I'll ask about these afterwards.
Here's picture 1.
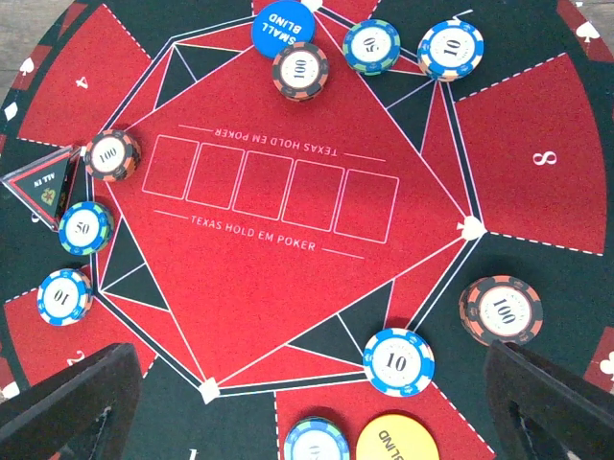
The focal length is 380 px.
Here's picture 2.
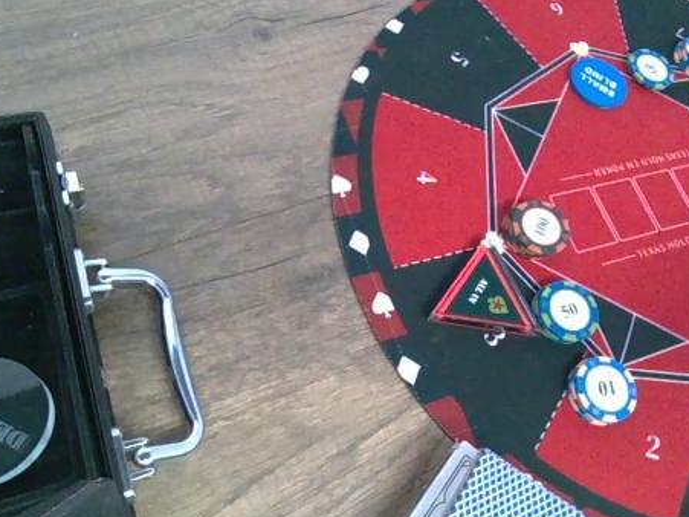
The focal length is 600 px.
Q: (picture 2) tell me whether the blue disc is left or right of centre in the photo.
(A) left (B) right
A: (B) right
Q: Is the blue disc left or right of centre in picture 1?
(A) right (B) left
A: (B) left
